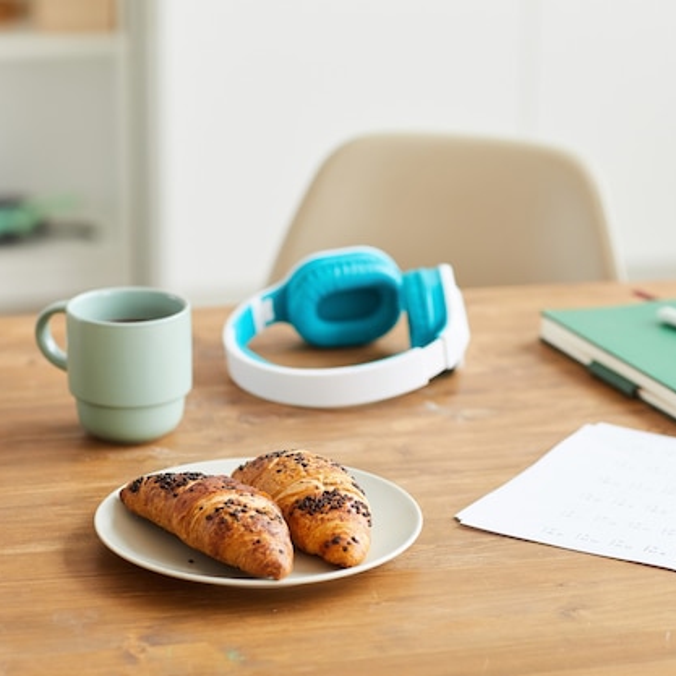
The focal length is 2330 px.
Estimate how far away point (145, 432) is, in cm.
147.0
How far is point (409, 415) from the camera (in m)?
1.548
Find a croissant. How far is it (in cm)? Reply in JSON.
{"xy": [216, 519], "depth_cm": 128.8}
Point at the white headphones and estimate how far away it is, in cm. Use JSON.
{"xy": [344, 321], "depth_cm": 167.6}
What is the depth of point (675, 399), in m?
1.547
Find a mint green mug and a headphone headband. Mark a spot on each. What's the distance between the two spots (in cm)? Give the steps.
Mint green mug: pixel (124, 359), depth ~ 145.5 cm
Headphone headband: pixel (342, 376), depth ~ 154.3 cm
Gap across the image ~ 13.4 cm
Depth gap = 154.3 - 145.5 = 8.8 cm
Total distance = sqrt(gap across the image**2 + depth gap**2) = sqrt(13.4**2 + 8.8**2) = 16.0 cm
